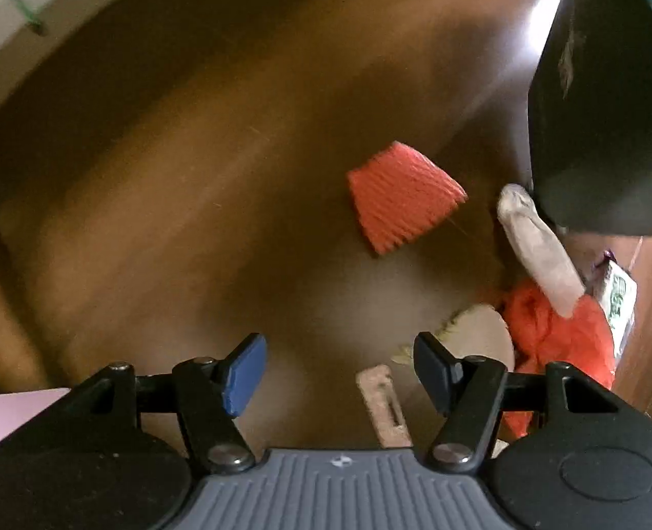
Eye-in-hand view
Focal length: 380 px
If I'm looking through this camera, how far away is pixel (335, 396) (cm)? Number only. 36.1
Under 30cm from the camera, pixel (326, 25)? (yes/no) No
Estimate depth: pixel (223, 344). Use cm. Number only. 37.0
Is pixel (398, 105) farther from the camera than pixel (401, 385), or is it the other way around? pixel (398, 105)
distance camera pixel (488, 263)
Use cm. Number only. 38.8
